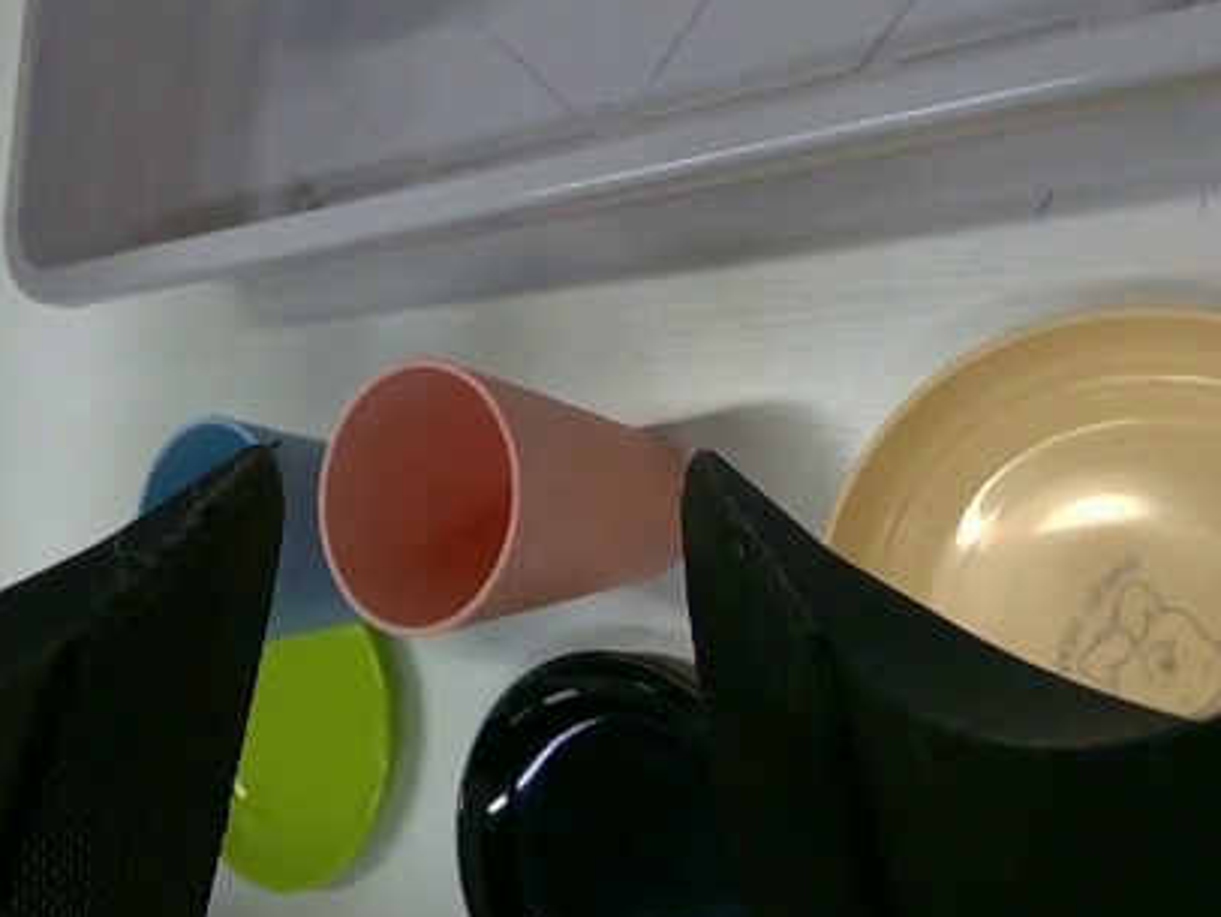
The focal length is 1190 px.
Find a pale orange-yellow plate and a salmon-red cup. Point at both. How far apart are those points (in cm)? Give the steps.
Pale orange-yellow plate: pixel (1198, 509), depth ≈ 34.5 cm
Salmon-red cup: pixel (482, 500), depth ≈ 44.1 cm
Gap across the image ≈ 21.5 cm
Depth gap = 44.1 − 34.5 = 9.6 cm
Distance = √(gap across the image² + depth gap²) = √(21.5² + 9.6²) = 23.5 cm
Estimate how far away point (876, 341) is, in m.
0.419
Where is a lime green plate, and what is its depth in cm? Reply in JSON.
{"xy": [314, 765], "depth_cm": 55.1}
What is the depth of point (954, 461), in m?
0.387
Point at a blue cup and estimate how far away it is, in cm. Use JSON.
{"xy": [308, 605], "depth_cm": 43.3}
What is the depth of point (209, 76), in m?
0.671
